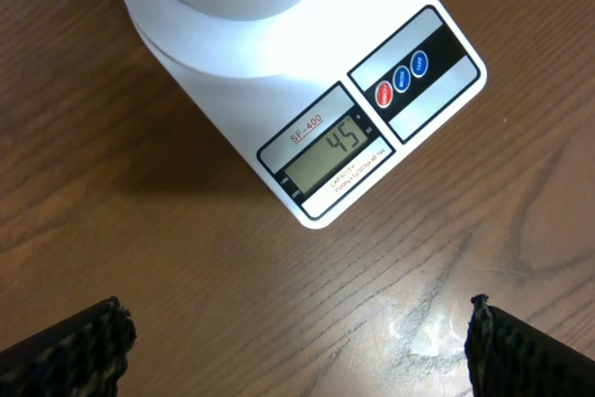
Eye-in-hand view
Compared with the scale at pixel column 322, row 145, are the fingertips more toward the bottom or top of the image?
Bottom.
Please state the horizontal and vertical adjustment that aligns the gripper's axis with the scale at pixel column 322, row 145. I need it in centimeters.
1.2cm right, 0.6cm up.
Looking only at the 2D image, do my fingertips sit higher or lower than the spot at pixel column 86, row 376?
Higher.
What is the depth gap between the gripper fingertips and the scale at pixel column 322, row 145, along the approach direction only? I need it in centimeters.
Roughly 13.7cm.
